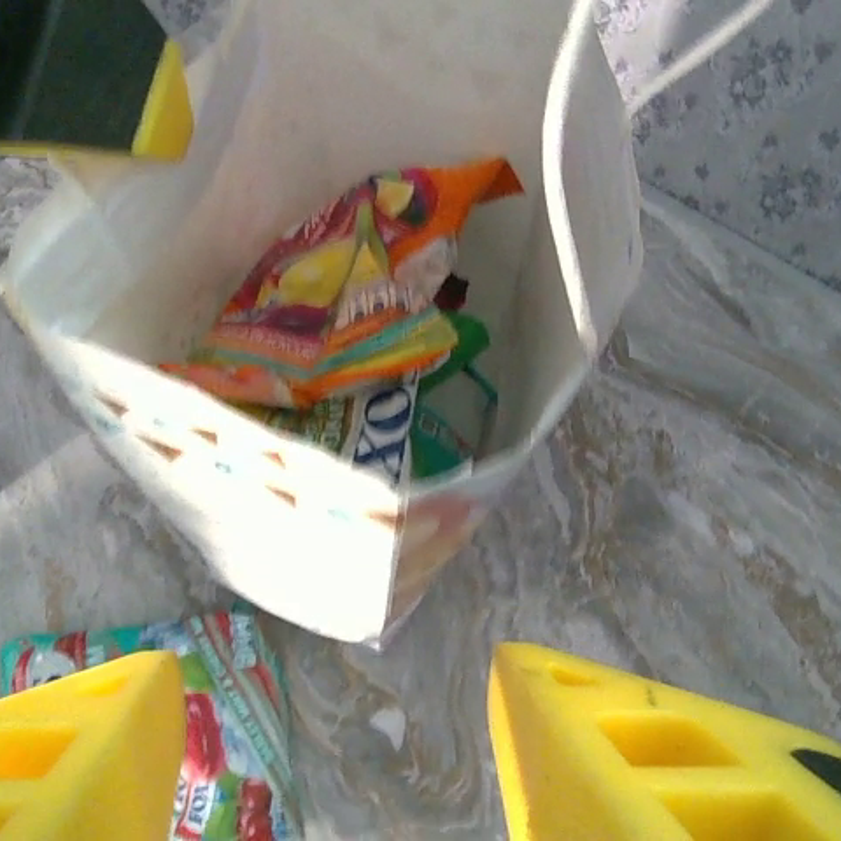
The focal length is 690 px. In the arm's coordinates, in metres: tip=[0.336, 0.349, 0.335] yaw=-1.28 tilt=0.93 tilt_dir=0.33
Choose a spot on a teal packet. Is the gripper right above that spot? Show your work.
Teal packet: pixel (214, 736)
Spot straight below the gripper: (366, 754)
Error right in the picture ≈ -0.077 m
Error up in the picture ≈ 0.008 m
Picture right, in the arm's axes = (cos(yaw), sin(yaw)) = (cos(-1.28), sin(-1.28)) = (0.287, -0.958)
Picture up, in the arm's axes = (-sin(yaw), cos(yaw)) = (0.958, 0.287)
Move = error right × picture right + error up × picture up = -0.077 × (0.287, -0.958) + 0.008 × (0.958, 0.287) = (-0.014, 0.076) m
Target = tip + move = (0.336, 0.349) + (-0.014, 0.076) = (0.322, 0.425) m
Length of the move = √((-0.014)² + 0.076²) = 0.077 m
Lined up (within 0.02 m)? 0.077 ≥ 0.02, so no
